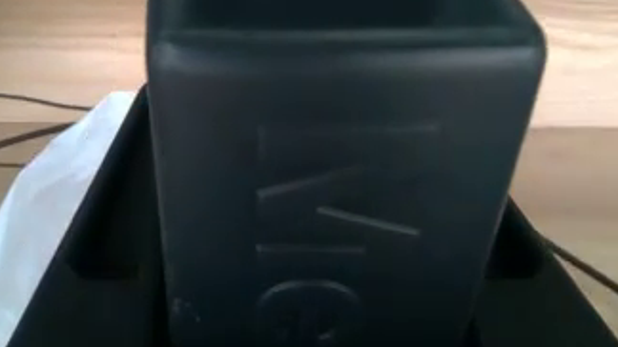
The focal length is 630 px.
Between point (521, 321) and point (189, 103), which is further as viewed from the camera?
point (521, 321)

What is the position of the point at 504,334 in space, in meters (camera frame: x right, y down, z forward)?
(0.022, 0.019, 0.078)

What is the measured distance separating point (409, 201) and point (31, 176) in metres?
0.272

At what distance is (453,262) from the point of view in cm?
7.0

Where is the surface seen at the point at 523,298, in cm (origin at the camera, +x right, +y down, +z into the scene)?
(2.6, 1.5, 8.3)

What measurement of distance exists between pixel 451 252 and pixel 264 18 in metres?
0.032

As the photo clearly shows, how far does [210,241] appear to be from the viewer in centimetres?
6.5

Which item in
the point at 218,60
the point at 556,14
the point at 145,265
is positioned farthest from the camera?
the point at 556,14

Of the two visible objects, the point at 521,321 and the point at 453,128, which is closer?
the point at 453,128

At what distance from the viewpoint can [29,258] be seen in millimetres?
293

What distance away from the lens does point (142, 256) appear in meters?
0.081

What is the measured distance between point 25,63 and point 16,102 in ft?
0.138

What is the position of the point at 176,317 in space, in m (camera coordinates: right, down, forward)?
(-0.015, 0.016, 0.071)

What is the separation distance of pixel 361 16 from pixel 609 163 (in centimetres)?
49.0

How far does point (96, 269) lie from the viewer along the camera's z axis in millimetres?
80

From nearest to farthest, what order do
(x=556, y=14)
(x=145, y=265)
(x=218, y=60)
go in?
(x=218, y=60) < (x=145, y=265) < (x=556, y=14)

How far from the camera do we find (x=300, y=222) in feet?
0.210

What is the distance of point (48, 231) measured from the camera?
1.022 feet

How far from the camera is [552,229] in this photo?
430 mm

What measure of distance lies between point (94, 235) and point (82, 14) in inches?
19.88

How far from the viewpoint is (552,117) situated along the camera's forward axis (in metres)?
0.546

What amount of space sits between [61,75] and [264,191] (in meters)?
0.563

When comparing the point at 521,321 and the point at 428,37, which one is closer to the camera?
the point at 428,37
